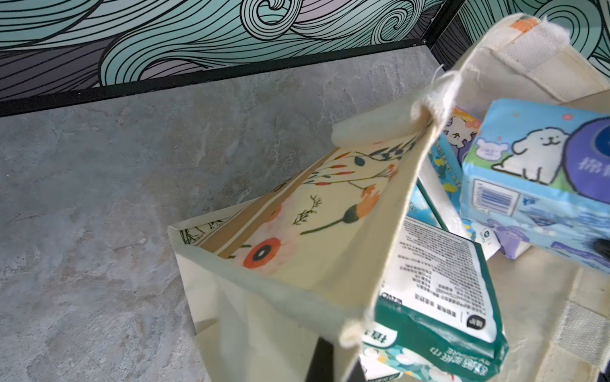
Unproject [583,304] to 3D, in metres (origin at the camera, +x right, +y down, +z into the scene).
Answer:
(0.237, 0.090, 0.207)

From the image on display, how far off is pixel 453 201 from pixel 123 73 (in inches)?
20.01

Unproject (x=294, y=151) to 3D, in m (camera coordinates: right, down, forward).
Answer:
(-0.015, -0.062, 0.459)

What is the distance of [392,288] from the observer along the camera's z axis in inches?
6.19

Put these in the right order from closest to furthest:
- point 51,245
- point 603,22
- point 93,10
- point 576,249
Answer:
point 576,249, point 51,245, point 93,10, point 603,22

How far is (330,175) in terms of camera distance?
0.194 metres

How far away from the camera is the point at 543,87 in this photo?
0.202 meters

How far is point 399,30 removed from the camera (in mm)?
667

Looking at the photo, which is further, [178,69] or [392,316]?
[178,69]

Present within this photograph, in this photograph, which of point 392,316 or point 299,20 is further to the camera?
point 299,20

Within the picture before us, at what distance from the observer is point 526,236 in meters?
0.172

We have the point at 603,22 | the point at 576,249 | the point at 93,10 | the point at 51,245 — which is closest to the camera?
the point at 576,249

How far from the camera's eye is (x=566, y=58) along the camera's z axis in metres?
0.190

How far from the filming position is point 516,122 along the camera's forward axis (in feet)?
0.505

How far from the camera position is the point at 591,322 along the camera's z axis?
20.1 centimetres

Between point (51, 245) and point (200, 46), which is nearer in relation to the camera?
point (51, 245)

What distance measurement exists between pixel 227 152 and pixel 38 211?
22.5 centimetres

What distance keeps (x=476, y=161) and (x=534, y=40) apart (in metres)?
0.120

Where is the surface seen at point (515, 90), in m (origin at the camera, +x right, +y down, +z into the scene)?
(0.179, -0.080, 0.212)

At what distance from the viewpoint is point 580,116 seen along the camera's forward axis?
0.451 feet

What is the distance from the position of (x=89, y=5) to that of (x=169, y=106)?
137 millimetres

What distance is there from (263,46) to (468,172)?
48.1 cm

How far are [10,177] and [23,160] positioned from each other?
23 millimetres
